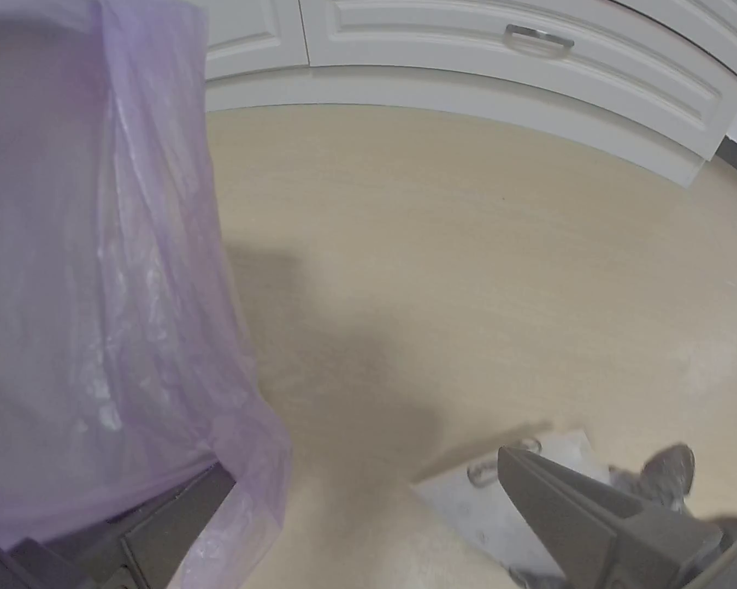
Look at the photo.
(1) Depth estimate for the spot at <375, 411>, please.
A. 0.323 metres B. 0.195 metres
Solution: B
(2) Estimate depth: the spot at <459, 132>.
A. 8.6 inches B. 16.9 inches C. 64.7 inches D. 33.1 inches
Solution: B
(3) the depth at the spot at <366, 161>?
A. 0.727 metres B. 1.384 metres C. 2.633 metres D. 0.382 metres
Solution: D
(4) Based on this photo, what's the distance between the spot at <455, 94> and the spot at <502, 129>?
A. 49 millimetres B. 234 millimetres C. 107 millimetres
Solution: C
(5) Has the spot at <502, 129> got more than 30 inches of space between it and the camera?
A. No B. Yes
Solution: A
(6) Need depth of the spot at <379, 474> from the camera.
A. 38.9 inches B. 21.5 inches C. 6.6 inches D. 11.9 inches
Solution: C
